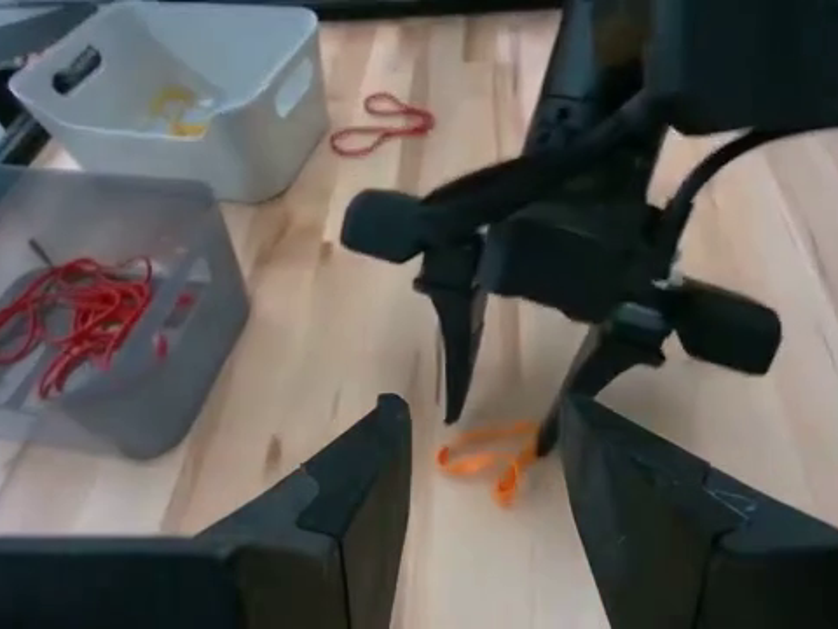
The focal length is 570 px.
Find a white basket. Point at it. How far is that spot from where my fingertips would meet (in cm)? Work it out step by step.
Where the fingertips would meet: pixel (488, 419), depth ≈ 11.0 cm
White basket: pixel (231, 137), depth ≈ 36.6 cm
Forward = object depth - fingertip depth = 36.6 - 11.0 = 25.6 cm
Right of the fingertips ≈ -14.3 cm
Down from the fingertips ≈ -13.8 cm
Distance = √(forward² + right² + down²) = √(25.6² + (-14.3)² + (-13.8)²) = 32.4 cm
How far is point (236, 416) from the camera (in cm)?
30.8
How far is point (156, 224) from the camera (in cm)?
33.8
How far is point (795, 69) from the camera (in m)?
0.14
